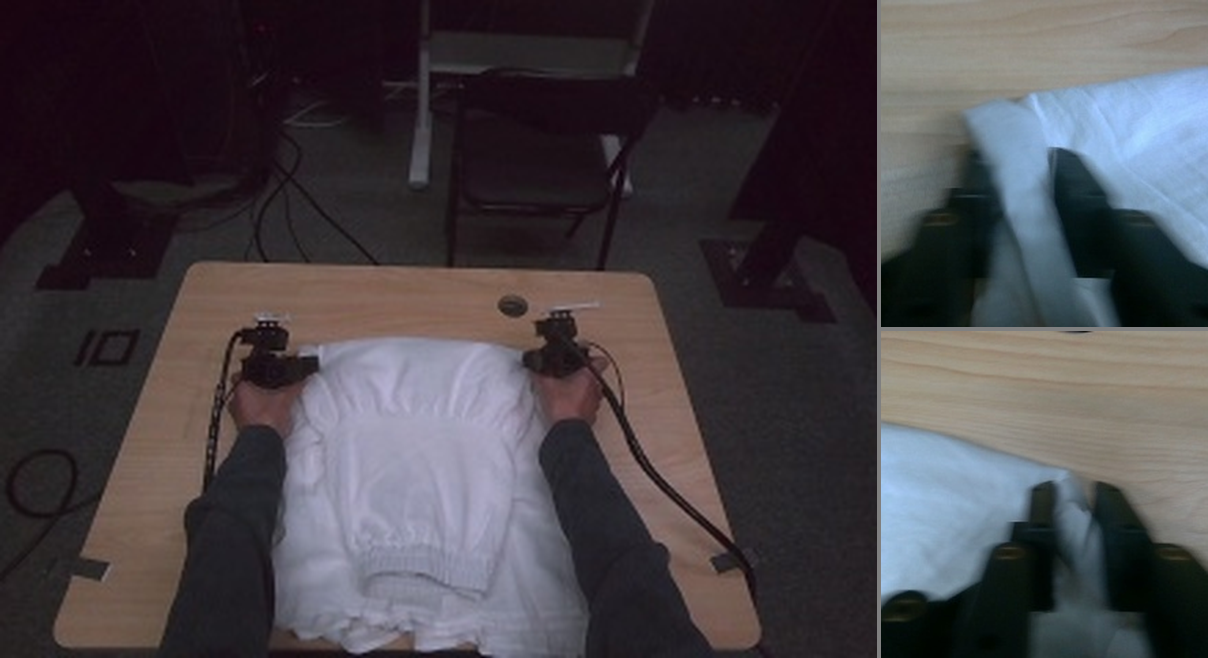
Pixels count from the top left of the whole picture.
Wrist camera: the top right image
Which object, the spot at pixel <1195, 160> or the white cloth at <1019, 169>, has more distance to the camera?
As for the spot at pixel <1195, 160> and the white cloth at <1019, 169>, the farther away is the spot at pixel <1195, 160>.
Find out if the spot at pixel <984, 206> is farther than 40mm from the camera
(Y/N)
Y
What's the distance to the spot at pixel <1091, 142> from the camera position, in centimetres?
From the viewpoint of this photo, the spot at pixel <1091, 142> is 12.4cm away.
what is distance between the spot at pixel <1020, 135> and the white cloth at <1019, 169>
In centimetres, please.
Measured point to point, the spot at pixel <1020, 135> and the white cloth at <1019, 169> are 1.5cm apart.
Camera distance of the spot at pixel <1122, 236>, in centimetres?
The range from the camera to the spot at pixel <1122, 236> is 6.9cm.
